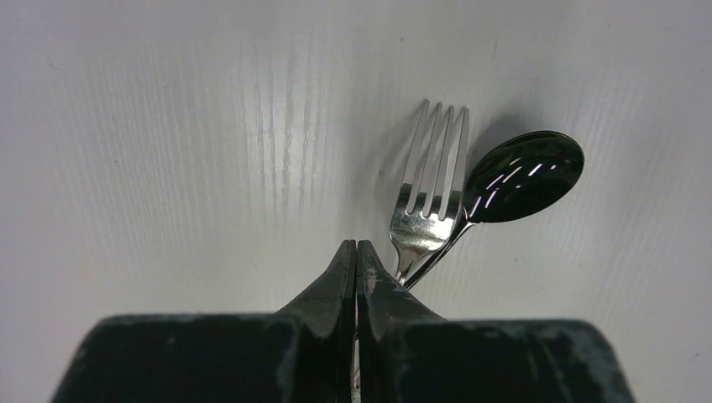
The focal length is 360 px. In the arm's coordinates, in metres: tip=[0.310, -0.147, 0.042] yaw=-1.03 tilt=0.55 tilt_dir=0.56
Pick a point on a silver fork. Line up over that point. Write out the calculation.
Silver fork: at (428, 203)
Going straight down, the gripper lands at: (358, 220)
Offset right in the picture: about 0.032 m
Offset up in the picture: about 0.011 m
Picture right, in the arm's axes = (cos(yaw), sin(yaw)) = (cos(-1.03), sin(-1.03)) = (0.515, -0.857)
Picture up, in the arm's axes = (-sin(yaw), cos(yaw)) = (0.857, 0.515)
Move = offset right * picture right + offset up * picture up = 0.032 * (0.515, -0.857) + 0.011 * (0.857, 0.515) = (0.026, -0.022) m
Goal = tip + move = (0.310, -0.147) + (0.026, -0.022) = (0.336, -0.169) m
Distance to move = sqrt(0.026^2 + (-0.022)^2) = 0.034 m
Lined up to begin with (within 0.02 m)? 0.034 >= 0.02, so no
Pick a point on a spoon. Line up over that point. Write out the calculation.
Spoon: at (525, 174)
Going straight down, the gripper lands at: (358, 220)
Offset right in the picture: about 0.068 m
Offset up in the picture: about 0.029 m
Picture right, in the arm's axes = (cos(yaw), sin(yaw)) = (cos(-1.03), sin(-1.03)) = (0.515, -0.857)
Picture up, in the arm's axes = (-sin(yaw), cos(yaw)) = (0.857, 0.515)
Move = offset right * picture right + offset up * picture up = 0.068 * (0.515, -0.857) + 0.029 * (0.857, 0.515) = (0.060, -0.043) m
Goal = tip + move = (0.310, -0.147) + (0.060, -0.043) = (0.370, -0.190) m
Distance to move = sqrt(0.060^2 + (-0.043)^2) = 0.074 m
Lined up to begin with (within 0.02 m)? 0.074 >= 0.02, so no
